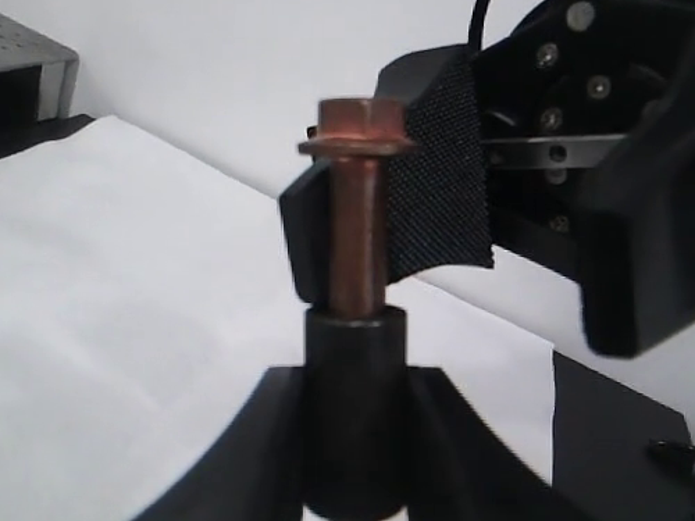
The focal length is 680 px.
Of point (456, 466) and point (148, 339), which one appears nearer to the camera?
point (456, 466)

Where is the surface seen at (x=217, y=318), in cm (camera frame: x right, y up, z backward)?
(-10.7, -4.8, -56.6)

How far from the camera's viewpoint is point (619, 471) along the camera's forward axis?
60.7 cm

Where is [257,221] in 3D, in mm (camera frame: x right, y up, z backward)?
(-94, 41, -715)

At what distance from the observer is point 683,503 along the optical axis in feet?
1.992

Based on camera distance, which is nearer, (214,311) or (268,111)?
(214,311)

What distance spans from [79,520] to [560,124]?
0.344 metres

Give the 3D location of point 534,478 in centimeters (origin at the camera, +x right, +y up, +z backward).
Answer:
(2.2, -2.5, -8.2)

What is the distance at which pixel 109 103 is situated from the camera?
79.6 cm

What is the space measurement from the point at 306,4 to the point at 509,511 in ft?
2.138

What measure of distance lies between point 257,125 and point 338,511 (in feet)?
2.166

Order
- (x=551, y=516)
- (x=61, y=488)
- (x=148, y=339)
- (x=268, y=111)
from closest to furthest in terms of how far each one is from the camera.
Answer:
(x=551, y=516) < (x=61, y=488) < (x=148, y=339) < (x=268, y=111)

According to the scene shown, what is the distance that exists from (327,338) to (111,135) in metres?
0.712

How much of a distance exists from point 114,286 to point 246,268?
0.128 meters

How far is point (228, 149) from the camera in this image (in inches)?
29.92

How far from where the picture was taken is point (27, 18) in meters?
0.786

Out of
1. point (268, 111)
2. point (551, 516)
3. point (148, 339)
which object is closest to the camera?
point (551, 516)

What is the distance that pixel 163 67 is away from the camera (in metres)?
0.749

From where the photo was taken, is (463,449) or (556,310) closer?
(463,449)

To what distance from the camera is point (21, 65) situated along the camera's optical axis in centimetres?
71.1

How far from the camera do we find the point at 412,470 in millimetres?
106

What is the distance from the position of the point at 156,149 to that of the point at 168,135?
0.088ft

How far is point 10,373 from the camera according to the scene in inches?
17.47
